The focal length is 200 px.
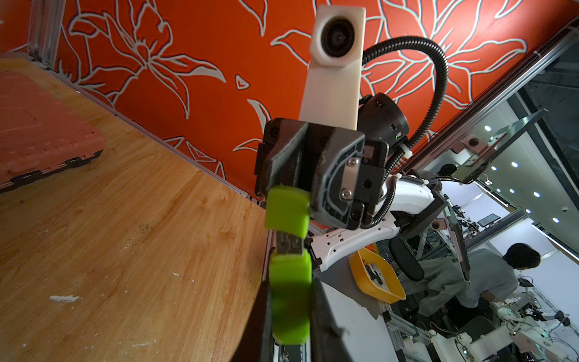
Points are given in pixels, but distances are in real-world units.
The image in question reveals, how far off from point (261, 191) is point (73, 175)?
0.48m

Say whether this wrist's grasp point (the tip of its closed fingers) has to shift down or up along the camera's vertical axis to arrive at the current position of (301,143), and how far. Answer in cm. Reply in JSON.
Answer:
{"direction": "up", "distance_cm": 7.3}

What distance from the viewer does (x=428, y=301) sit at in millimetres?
2258

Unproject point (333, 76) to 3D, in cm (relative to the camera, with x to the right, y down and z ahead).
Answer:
(3.5, -7.8, 17.2)

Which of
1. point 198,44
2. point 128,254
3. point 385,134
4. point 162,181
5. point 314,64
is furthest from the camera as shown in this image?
point 198,44

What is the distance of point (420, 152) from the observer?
0.68 meters

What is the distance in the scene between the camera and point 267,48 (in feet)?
1.78

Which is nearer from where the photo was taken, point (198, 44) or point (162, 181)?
point (162, 181)

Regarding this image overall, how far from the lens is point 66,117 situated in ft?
1.25

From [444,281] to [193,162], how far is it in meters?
2.69

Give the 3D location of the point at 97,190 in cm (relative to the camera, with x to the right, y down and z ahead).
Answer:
(-37.6, 2.8, 38.8)

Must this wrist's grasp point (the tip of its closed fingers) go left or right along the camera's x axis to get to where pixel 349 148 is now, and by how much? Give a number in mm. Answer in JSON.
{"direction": "right", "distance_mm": 36}

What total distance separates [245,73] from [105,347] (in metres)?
0.58

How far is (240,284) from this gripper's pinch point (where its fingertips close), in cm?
41.6

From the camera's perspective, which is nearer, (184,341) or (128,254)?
(184,341)

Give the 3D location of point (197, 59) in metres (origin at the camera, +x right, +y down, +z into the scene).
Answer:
(-0.260, -0.295, 0.553)

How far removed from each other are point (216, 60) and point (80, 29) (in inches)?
13.50

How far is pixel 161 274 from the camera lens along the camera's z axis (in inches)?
14.39

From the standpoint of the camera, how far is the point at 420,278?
1.52 m

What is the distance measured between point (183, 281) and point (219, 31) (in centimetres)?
55.3

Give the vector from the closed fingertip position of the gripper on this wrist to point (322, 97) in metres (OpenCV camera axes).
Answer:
(0.025, -0.113, 0.081)

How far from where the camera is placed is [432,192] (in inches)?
16.28

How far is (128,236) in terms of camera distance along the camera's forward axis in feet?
1.22

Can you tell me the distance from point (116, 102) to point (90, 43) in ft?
0.46

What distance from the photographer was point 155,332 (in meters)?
0.31

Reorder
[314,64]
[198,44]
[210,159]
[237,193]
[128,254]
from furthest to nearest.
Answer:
[210,159] > [237,193] > [198,44] > [128,254] > [314,64]
